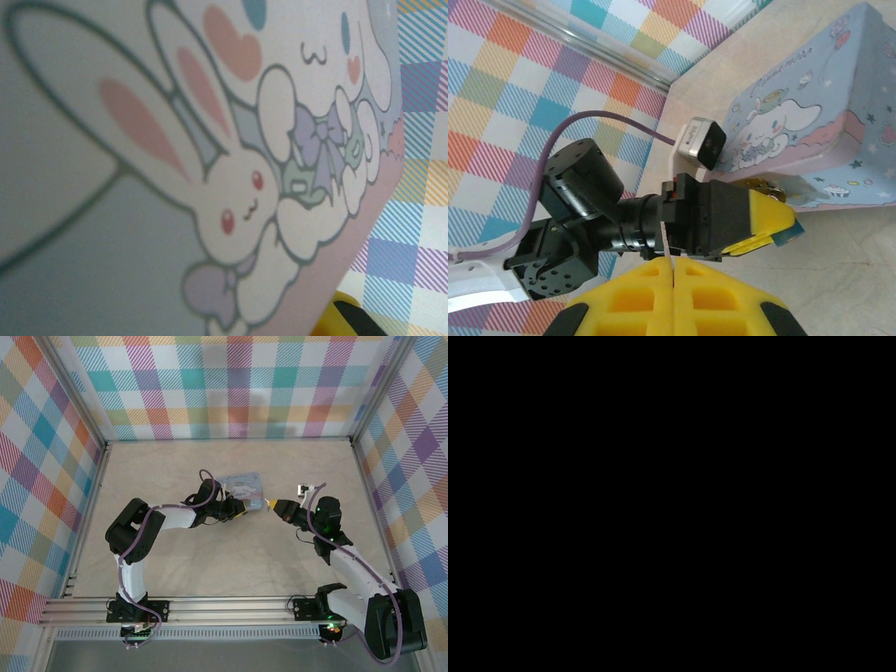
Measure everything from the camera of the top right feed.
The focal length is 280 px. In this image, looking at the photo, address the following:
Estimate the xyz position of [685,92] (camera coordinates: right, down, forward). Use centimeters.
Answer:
(4.5, -20.2, 72.8)

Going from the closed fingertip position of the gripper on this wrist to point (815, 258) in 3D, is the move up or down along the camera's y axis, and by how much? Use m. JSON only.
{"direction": "down", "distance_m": 0.048}

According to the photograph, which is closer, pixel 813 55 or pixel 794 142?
pixel 794 142

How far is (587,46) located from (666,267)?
871 millimetres

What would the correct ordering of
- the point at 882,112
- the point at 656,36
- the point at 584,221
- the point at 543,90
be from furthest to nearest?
1. the point at 543,90
2. the point at 656,36
3. the point at 584,221
4. the point at 882,112

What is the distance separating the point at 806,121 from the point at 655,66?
2.457 feet

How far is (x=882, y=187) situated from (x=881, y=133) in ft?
0.111

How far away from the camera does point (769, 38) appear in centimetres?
45.8

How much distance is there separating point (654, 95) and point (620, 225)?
733 millimetres

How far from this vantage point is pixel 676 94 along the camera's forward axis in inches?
31.09

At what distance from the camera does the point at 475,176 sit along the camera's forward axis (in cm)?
68.9

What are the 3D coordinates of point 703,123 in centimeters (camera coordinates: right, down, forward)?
(3.3, -4.3, 26.2)

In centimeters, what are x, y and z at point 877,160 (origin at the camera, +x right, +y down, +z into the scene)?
(12.6, -0.5, 16.4)

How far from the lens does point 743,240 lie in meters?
0.213

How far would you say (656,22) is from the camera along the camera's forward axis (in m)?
0.680

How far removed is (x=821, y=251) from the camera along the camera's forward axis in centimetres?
25.2

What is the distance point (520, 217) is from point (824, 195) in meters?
0.736

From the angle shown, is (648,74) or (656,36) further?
(648,74)

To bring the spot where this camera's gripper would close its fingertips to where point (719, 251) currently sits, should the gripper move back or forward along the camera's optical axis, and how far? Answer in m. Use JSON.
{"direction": "forward", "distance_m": 0.122}

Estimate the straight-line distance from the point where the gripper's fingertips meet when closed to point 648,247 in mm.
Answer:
170

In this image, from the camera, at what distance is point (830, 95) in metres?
0.177

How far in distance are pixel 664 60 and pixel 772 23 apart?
41.1 centimetres

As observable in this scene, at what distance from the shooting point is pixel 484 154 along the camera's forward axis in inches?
27.66

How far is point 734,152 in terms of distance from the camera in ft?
0.863

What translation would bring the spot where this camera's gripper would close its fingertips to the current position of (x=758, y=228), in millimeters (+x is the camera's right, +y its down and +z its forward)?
(64, 8, 109)

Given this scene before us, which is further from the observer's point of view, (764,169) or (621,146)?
(621,146)

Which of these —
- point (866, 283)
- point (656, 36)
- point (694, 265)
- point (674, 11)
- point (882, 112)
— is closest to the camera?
point (694, 265)
